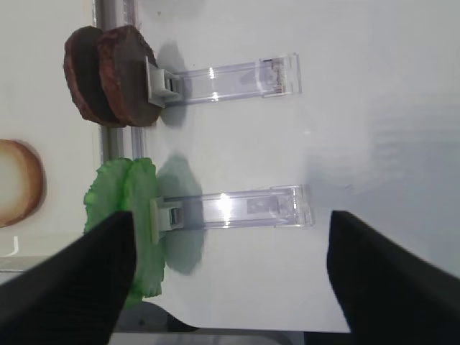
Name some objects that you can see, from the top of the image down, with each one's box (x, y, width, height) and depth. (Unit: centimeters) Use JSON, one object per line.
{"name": "brown toy patty", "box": [98, 25, 64, 101], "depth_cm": 28.6}
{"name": "brown toy patty", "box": [63, 27, 61, 100], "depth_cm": 29.0}

